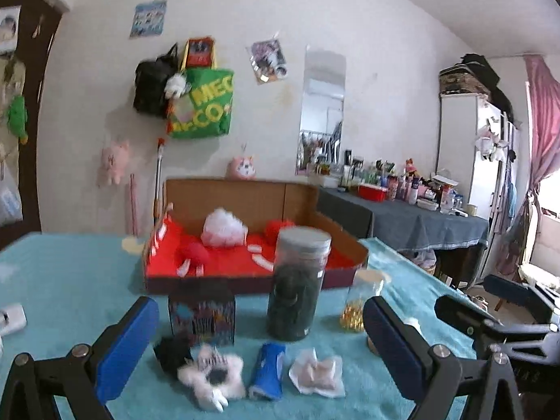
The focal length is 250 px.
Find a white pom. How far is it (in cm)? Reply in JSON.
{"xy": [224, 228], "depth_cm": 50.3}
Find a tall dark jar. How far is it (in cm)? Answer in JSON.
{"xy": [298, 282], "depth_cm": 24.9}
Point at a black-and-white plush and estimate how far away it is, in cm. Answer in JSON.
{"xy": [211, 375], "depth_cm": 18.8}
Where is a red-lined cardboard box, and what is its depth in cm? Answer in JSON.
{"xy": [227, 198], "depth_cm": 57.1}
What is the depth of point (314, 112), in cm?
141.4
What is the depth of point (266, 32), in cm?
119.4
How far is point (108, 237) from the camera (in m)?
0.519
